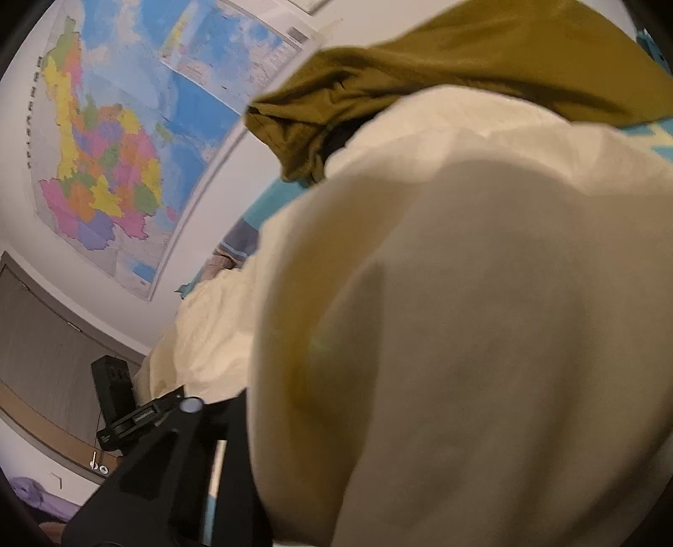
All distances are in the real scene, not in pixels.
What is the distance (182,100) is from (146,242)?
39.9cm

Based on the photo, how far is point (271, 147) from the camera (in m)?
0.25

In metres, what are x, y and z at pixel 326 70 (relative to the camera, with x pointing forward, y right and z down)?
(0.184, -0.009, -0.182)

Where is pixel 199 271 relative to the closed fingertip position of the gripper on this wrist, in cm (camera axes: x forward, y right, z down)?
(47.9, -35.6, -3.9)

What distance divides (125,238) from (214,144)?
417 mm

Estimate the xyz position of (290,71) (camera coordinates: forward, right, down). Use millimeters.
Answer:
(266, -61, -266)

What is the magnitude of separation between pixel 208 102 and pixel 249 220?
22.8 cm

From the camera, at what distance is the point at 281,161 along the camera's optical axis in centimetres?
27.3

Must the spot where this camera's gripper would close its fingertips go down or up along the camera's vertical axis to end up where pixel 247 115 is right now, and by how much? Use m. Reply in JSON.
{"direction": "up", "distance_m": 0.193}

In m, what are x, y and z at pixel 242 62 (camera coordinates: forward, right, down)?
(0.249, -0.127, -0.284)

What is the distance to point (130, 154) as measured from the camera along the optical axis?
0.34m

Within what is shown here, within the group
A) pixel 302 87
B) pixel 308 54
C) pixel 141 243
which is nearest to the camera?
pixel 302 87

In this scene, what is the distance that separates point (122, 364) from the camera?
0.27 metres

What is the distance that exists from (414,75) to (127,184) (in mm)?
558

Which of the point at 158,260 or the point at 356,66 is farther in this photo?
the point at 158,260

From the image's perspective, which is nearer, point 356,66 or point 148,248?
point 356,66

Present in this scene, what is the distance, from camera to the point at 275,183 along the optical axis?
1.311 ft

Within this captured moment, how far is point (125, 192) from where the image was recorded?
0.41 m

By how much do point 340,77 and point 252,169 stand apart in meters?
0.25

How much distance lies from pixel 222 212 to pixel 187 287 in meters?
0.33

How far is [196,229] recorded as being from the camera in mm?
497

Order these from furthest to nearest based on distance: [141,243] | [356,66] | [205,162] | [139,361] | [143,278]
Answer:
1. [139,361]
2. [143,278]
3. [141,243]
4. [205,162]
5. [356,66]

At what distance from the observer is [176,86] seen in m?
0.26

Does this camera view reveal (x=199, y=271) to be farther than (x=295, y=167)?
Yes

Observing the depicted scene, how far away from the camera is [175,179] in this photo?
15.64 inches

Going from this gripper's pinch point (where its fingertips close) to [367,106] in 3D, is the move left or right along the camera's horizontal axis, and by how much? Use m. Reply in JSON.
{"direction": "right", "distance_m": 0.025}

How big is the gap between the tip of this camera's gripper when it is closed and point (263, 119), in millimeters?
223
